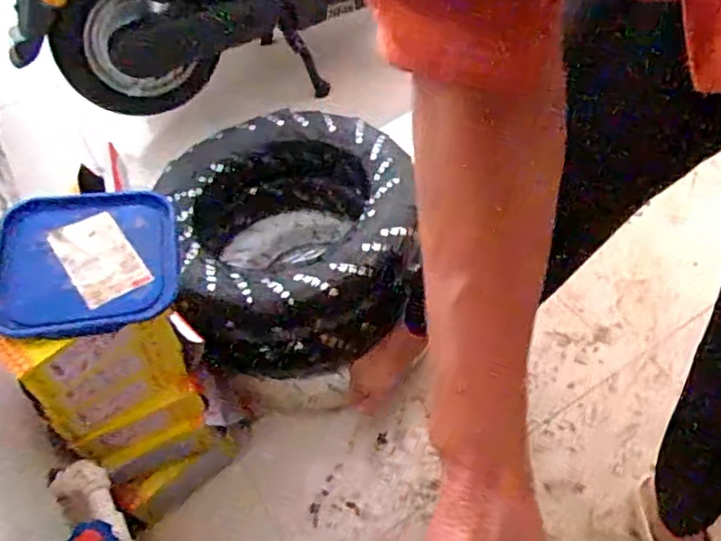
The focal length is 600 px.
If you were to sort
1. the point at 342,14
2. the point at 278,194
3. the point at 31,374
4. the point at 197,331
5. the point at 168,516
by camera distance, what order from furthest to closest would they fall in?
the point at 342,14 > the point at 278,194 > the point at 168,516 > the point at 197,331 > the point at 31,374

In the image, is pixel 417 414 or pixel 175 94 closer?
pixel 417 414

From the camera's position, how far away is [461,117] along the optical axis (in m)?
0.316

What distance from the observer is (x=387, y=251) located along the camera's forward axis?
0.905 meters

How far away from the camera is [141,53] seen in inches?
55.97

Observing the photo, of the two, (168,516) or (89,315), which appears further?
(168,516)

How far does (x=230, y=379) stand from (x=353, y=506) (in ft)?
0.913

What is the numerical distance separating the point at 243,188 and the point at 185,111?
665mm

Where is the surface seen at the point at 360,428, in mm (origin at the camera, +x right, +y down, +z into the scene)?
(1, 262, 1002)

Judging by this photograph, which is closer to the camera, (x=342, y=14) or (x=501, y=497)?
(x=501, y=497)

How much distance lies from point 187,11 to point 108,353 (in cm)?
103.5

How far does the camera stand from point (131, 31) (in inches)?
53.82

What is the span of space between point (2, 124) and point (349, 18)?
1.127 m

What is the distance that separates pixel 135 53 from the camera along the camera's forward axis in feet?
4.621

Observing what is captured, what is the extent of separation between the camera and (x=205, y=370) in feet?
2.861

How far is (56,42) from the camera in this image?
131.6 cm

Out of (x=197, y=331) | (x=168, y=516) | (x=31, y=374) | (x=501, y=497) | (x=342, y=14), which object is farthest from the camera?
(x=342, y=14)

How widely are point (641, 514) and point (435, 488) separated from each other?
29.8 cm

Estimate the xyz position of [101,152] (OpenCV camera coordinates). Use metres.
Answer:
(-1.015, -0.464, 2.404)

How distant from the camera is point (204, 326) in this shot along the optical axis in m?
0.874

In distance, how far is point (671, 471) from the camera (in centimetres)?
73.0

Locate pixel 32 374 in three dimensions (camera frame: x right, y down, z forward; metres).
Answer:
(-0.345, 0.110, 0.648)

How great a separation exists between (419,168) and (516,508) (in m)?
0.170
